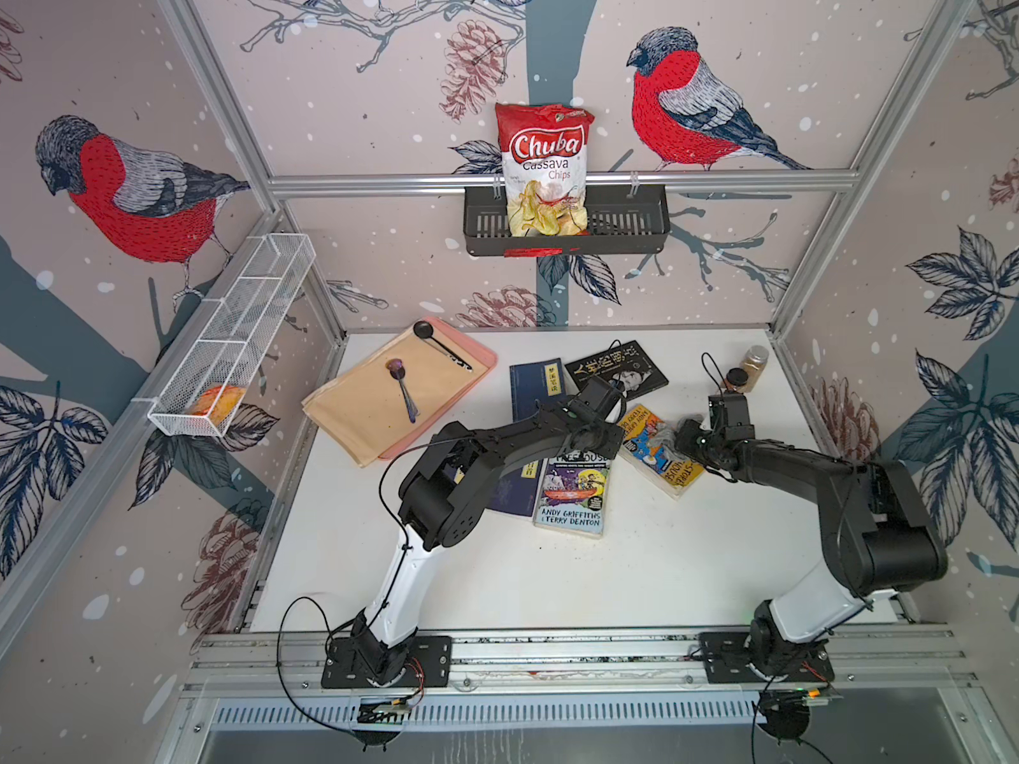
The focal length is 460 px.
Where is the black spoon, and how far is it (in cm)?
(423, 330), 122.0 cm
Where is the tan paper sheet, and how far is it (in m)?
(363, 410), 1.068 m
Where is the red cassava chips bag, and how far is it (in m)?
(547, 167), 0.830 m
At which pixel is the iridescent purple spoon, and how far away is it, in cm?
(395, 366), 114.6 cm
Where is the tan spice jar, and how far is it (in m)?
(753, 361), 1.032 m
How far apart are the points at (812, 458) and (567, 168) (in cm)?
60.9
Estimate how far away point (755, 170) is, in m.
0.963
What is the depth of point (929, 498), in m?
0.814
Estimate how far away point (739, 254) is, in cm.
114.4
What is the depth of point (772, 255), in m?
1.141
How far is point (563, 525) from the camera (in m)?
0.871
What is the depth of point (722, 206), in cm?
104.1
